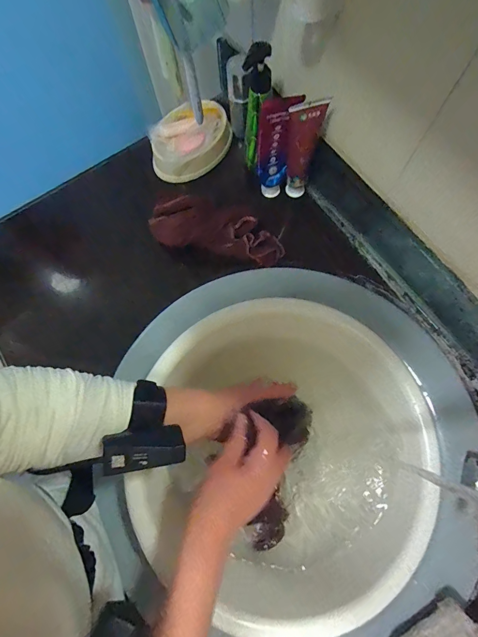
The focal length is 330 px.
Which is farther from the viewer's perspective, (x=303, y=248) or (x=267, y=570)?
(x=303, y=248)

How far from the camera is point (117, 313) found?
4.180 feet

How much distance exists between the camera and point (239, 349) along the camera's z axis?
0.459 metres

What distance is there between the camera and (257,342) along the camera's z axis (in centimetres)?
45.9

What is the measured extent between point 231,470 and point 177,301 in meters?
0.254

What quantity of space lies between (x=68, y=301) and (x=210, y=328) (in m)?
0.914

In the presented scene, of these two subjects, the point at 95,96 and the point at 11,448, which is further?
the point at 95,96

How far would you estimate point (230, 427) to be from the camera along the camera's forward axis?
35.5cm

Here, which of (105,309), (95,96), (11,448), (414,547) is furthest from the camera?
(105,309)

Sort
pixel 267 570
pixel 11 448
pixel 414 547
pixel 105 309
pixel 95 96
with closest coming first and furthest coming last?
1. pixel 11 448
2. pixel 414 547
3. pixel 267 570
4. pixel 95 96
5. pixel 105 309

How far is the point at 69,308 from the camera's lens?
1177 mm

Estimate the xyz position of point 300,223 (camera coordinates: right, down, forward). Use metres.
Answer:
(0.125, -0.193, 0.664)

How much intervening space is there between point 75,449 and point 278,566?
31.3cm

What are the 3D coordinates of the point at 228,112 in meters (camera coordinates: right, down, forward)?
(-0.017, -0.336, 0.534)

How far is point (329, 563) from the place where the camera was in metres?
0.410

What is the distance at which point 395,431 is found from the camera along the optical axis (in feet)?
1.425

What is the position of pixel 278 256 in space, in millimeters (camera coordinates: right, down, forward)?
(61, -95, 498)

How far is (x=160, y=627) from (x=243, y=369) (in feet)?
0.918

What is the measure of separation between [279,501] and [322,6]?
0.563 m

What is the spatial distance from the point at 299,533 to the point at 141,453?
283 millimetres

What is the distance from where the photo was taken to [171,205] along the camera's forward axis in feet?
1.581

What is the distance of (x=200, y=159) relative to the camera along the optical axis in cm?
52.8

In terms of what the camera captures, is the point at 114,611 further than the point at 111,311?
No
